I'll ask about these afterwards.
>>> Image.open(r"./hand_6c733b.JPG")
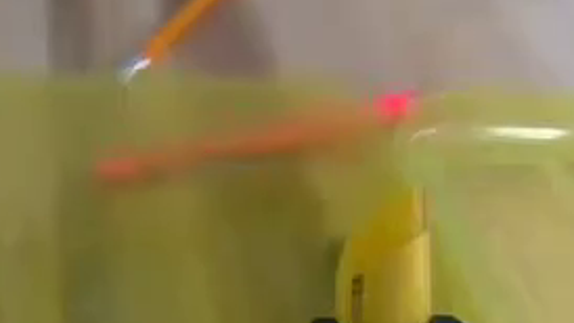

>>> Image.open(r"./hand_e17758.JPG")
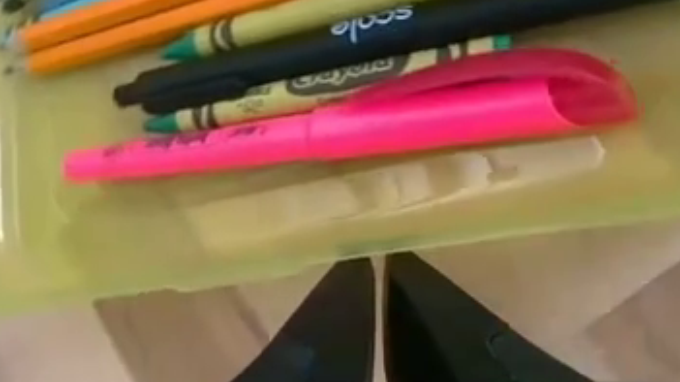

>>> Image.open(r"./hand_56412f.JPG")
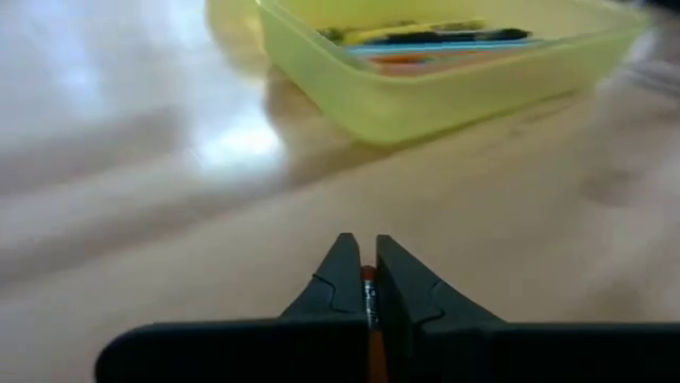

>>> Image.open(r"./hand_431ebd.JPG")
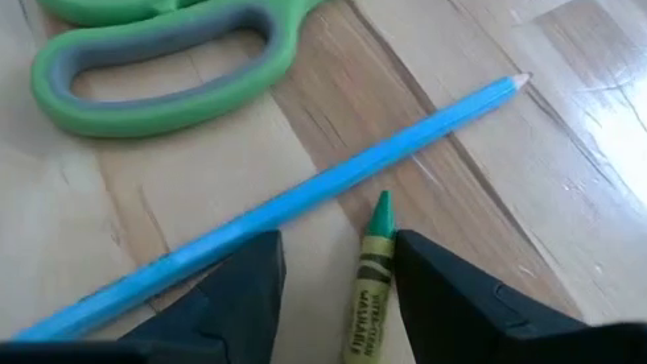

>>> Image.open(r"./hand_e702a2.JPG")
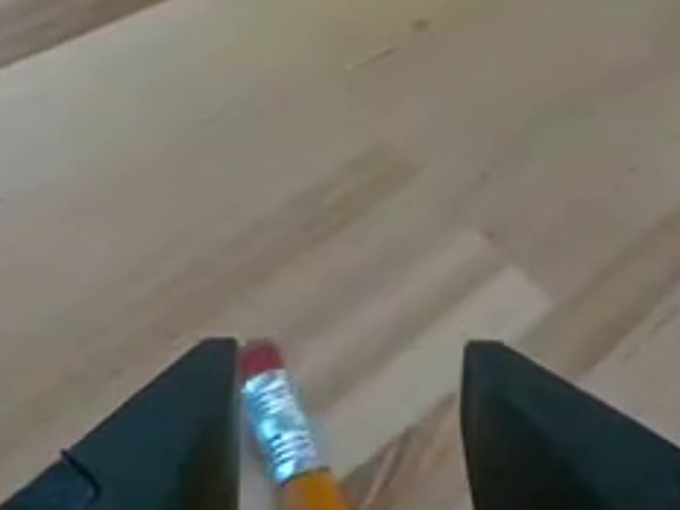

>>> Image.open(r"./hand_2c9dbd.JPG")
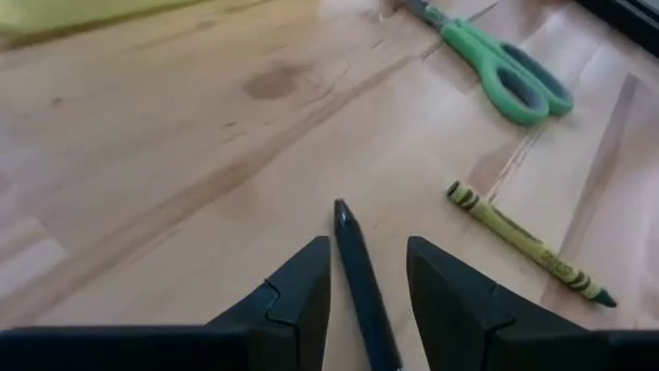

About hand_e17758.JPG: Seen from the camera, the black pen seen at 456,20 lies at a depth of 0.120 m.
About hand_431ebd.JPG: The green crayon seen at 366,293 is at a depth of 0.092 m.
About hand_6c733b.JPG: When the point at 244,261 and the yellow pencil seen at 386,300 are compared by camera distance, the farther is the point at 244,261.
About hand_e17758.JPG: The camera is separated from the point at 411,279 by 0.090 m.
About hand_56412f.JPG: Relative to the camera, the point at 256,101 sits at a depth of 0.188 m.
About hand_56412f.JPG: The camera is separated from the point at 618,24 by 0.229 m.
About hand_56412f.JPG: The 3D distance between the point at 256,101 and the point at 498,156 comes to 0.129 m.
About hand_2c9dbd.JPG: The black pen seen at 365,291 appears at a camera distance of 0.131 m.
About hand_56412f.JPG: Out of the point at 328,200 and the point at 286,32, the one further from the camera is the point at 286,32.
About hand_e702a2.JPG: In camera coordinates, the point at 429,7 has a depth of 0.196 m.
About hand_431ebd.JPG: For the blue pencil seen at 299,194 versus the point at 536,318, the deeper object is the blue pencil seen at 299,194.
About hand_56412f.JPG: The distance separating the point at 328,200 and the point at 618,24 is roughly 0.243 m.
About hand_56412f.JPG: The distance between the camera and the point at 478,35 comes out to 0.259 m.
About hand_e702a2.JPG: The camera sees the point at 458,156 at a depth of 0.174 m.
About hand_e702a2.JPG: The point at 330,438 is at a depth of 0.136 m.
